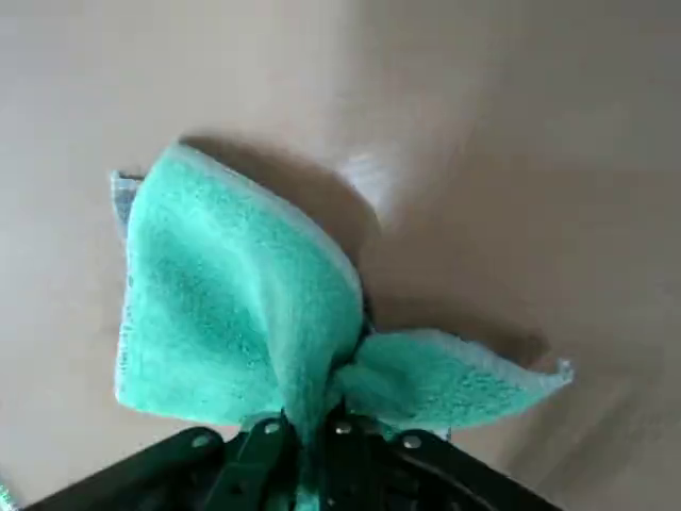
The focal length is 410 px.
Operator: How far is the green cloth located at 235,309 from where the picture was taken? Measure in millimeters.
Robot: 139 millimeters
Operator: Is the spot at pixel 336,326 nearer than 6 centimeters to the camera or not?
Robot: No
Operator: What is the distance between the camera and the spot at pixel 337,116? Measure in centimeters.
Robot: 12.6 centimeters
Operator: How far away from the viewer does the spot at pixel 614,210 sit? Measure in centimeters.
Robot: 11.5 centimeters
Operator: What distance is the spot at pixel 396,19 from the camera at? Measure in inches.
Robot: 4.4 inches
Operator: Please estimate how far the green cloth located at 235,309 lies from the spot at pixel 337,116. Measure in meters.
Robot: 0.071 meters
